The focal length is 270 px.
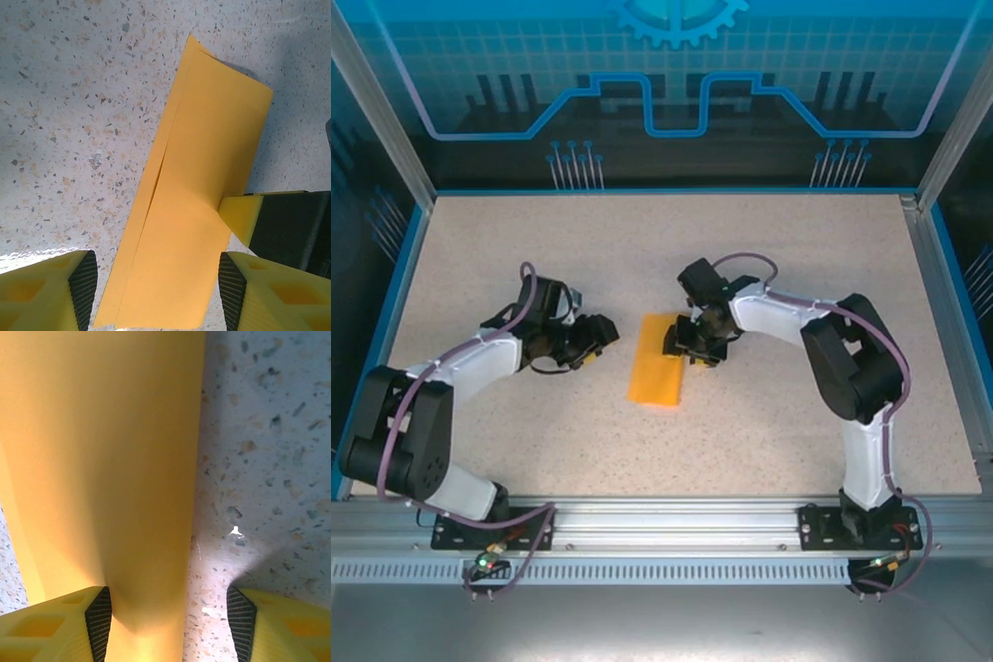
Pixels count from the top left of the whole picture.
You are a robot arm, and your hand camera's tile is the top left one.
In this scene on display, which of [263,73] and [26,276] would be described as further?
[263,73]

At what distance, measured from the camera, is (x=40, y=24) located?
4.32 inches

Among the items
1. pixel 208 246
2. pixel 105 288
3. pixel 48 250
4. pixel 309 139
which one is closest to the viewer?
pixel 48 250

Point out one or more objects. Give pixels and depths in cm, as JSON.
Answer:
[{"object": "folded paper", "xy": [201, 172], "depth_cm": 20.9}]

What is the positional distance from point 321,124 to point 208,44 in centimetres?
26.2

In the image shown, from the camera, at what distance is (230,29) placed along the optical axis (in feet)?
0.641

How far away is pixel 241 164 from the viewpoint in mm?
244

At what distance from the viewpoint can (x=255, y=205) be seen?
177 mm

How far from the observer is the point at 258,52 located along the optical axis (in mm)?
227

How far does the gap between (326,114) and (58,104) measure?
373 millimetres

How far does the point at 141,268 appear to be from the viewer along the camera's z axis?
18.6cm

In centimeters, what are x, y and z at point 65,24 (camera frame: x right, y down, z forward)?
(-4.5, -6.3, 11.7)

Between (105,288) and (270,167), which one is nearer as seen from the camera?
(105,288)

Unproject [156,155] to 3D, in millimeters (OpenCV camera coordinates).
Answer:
(-6, -6, 172)

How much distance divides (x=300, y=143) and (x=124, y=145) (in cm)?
26.1

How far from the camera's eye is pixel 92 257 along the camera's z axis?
0.088 metres

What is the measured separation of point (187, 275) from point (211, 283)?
0.043 meters

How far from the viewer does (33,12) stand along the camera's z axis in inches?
4.21
